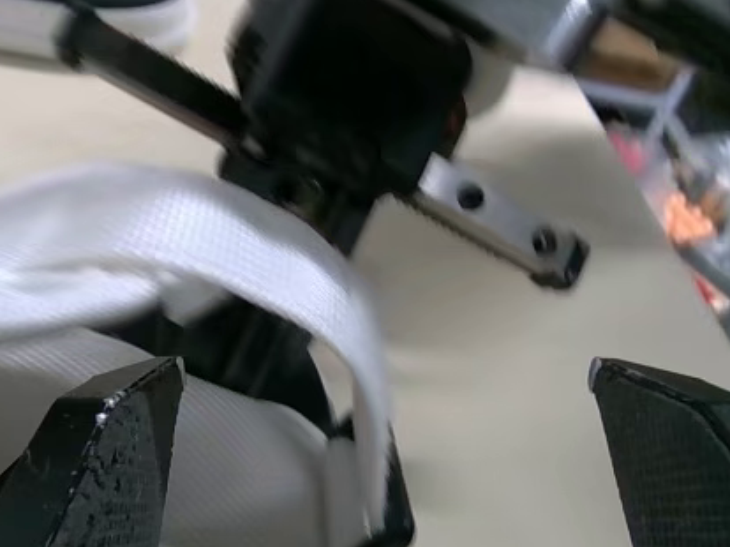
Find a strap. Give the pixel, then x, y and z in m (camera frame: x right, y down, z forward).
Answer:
[203, 249], at (-0.023, -0.003, 0.097)

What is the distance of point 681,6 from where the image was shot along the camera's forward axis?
0.319 ft

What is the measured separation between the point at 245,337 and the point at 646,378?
0.077 metres

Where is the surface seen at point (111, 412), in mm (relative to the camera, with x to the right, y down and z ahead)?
(-29, 16, 76)

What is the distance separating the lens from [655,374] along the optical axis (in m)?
0.091

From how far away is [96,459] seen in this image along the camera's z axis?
67mm

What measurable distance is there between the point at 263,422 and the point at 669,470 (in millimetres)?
83

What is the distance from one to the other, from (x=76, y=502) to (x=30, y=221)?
0.050 m

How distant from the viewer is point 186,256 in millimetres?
95

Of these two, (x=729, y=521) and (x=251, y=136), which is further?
(x=251, y=136)

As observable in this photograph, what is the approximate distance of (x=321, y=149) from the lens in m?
0.131

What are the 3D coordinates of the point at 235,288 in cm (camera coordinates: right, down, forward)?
(-1.8, 0.2, 9.7)

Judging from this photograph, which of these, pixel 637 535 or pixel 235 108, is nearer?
pixel 637 535

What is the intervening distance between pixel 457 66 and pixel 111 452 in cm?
9.7

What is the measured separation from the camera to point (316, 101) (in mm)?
129

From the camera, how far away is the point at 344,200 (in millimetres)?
142

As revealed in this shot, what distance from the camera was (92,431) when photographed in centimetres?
6.9
